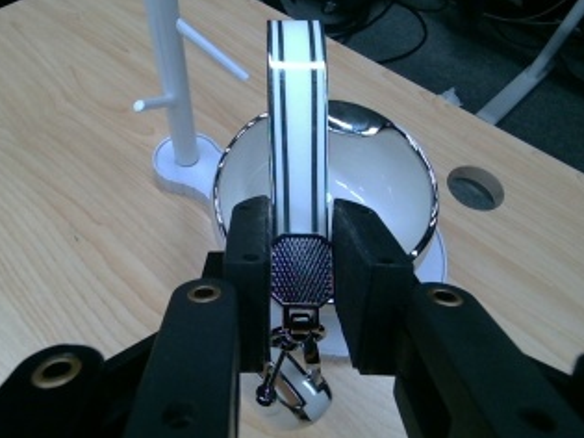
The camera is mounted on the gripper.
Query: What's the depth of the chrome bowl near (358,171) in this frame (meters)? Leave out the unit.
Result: 0.278
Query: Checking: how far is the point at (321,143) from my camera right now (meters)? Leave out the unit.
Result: 0.105
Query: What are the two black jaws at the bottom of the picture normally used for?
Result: Gripping and holding objects
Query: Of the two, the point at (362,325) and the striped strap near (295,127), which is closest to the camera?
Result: point at (362,325)
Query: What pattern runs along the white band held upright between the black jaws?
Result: Dark lengthwise stripes
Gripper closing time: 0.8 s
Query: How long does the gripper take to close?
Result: 0.8 s
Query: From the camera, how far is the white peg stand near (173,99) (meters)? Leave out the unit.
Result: 0.275
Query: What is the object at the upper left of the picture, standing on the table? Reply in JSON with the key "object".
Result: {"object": "white stand with pegs"}
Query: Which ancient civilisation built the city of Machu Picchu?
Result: Machu Picchu was built by the Inca.
